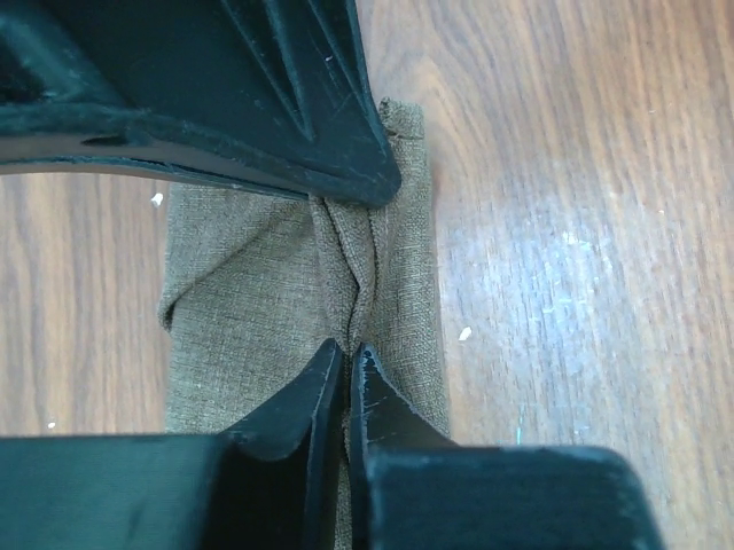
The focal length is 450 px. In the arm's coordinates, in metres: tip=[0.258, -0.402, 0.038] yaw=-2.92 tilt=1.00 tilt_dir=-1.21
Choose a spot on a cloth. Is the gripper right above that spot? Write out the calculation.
Cloth: at (271, 275)
Spot straight below the gripper: (349, 352)
Gap right in the image: about -0.035 m
Gap up in the image: about 0.028 m
Image right, in the arm's axes = (cos(yaw), sin(yaw)) = (cos(-2.92), sin(-2.92)) = (-0.976, -0.220)
Image up, in the arm's axes = (-sin(yaw), cos(yaw)) = (0.220, -0.976)
Move = gap right * image right + gap up * image up = -0.035 * (-0.976, -0.220) + 0.028 * (0.220, -0.976) = (0.040, -0.020) m
Goal = tip + move = (0.258, -0.402) + (0.040, -0.020) = (0.298, -0.422) m
Length of the move = sqrt(0.040^2 + (-0.020)^2) = 0.045 m
Lined up (within 0.02 m)? 0.045 >= 0.02, so no
